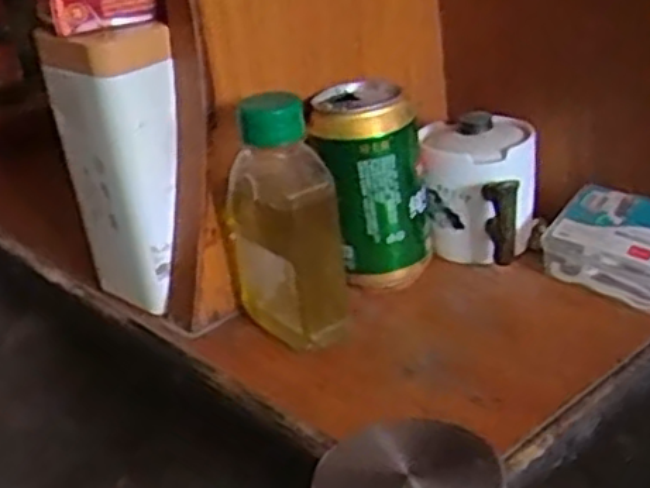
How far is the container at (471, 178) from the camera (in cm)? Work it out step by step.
Opposite edges: (478, 111), (478, 264)
Real size ≈ 9.6 cm
Size in pixels = 264 − 111 = 153 px
Focal length ≈ 880 px
Distance from the camera = focal length × real size ÷ size in pixels = 880 × 9.6 ÷ 153 = 55.2 cm
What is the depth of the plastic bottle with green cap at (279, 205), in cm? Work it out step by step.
Opposite edges: (267, 92), (298, 349)
Real size ≈ 13.9 cm
Size in pixels = √((298 − 267)² + (349 − 92)²) = 259 px
Distance from the camera = focal length × real size ÷ size in pixels = 880 × 13.9 ÷ 259 = 47.2 cm
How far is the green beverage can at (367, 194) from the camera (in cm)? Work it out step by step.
Opposite edges: (355, 79), (382, 288)
Real size ≈ 12.6 cm
Size in pixels = √((382 − 355)² + (288 − 79)²) = 211 px
Distance from the camera = focal length × real size ÷ size in pixels = 880 × 12.6 ÷ 211 = 52.5 cm
